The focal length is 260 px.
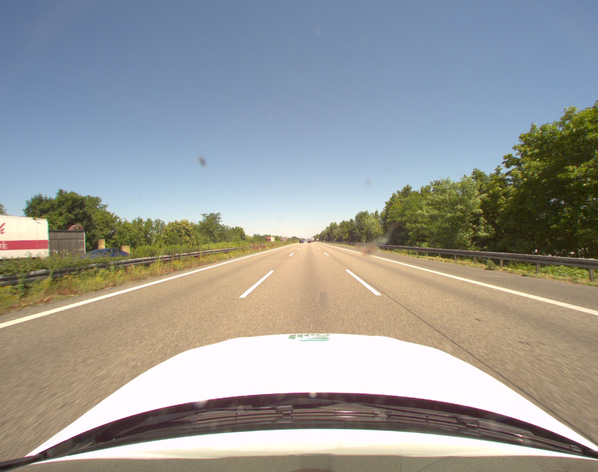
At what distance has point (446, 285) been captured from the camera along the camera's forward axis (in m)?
8.17

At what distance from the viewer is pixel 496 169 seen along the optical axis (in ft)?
78.6

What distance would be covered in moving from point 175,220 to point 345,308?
220ft

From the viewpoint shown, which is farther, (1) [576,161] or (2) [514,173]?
(2) [514,173]

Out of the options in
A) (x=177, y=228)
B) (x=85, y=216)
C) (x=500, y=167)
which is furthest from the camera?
(x=177, y=228)

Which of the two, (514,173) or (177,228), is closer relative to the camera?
(514,173)

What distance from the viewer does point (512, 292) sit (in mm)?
6959

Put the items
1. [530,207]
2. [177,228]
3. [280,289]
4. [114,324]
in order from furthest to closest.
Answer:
1. [177,228]
2. [530,207]
3. [280,289]
4. [114,324]

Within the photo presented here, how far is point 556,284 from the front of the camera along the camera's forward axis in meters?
8.03

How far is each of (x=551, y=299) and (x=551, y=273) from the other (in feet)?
21.9

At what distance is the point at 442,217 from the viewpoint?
2211 cm

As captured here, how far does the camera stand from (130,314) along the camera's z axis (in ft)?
18.5

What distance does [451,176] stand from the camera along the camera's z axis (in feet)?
75.3

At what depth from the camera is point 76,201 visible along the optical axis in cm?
3555

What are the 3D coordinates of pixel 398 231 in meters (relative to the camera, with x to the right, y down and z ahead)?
(15.10, -0.62, 38.24)

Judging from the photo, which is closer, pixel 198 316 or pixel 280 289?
pixel 198 316

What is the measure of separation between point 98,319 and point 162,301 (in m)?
1.63

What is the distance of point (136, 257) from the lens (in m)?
13.1

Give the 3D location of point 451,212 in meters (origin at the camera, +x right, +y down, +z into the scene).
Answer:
(12.67, -1.93, 20.91)

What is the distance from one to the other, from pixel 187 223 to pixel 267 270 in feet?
212

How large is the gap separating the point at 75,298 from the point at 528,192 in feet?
75.2

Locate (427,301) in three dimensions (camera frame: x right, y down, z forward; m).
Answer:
(3.13, 1.58, 6.15)

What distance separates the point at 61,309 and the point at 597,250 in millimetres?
21658
